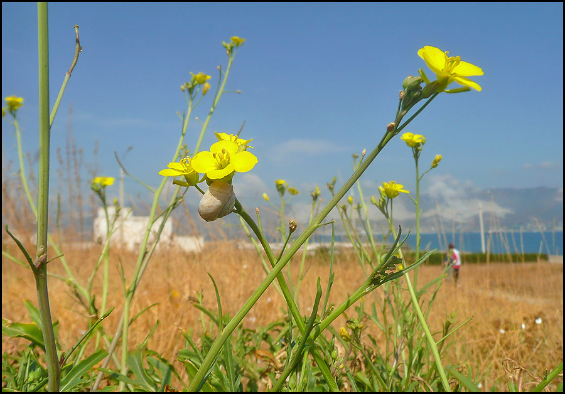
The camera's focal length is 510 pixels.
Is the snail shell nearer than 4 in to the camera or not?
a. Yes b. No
b
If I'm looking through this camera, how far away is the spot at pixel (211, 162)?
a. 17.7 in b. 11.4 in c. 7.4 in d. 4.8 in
c
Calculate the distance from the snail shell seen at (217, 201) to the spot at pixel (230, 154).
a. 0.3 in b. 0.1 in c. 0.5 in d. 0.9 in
d
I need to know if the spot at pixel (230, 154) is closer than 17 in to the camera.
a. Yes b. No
a
